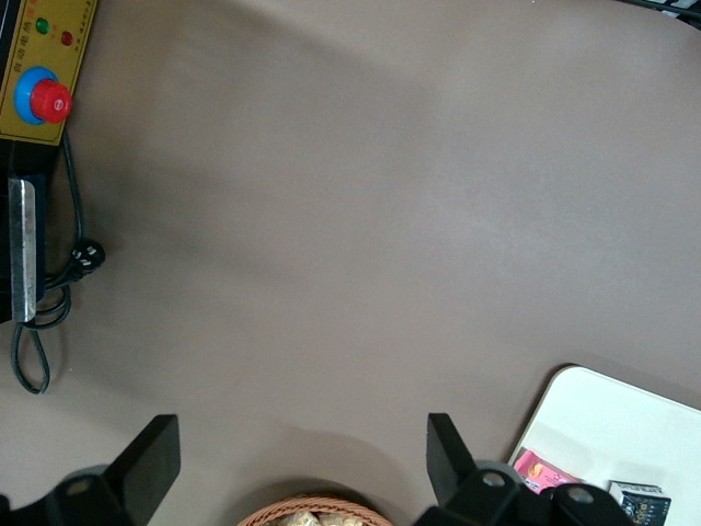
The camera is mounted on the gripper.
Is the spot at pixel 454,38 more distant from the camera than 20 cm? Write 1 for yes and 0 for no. 1
